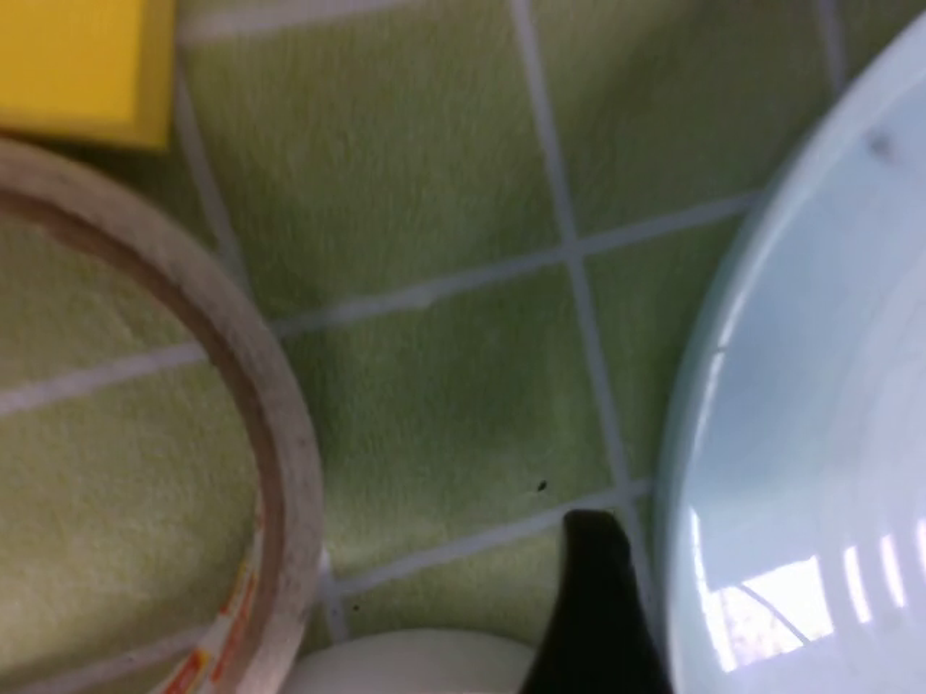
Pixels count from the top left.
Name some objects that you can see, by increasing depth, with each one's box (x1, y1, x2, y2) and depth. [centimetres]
brown tape roll: [0, 139, 323, 694], 11.6 cm
white round object: [281, 629, 534, 694], 12.5 cm
white round object: [658, 19, 926, 694], 15.0 cm

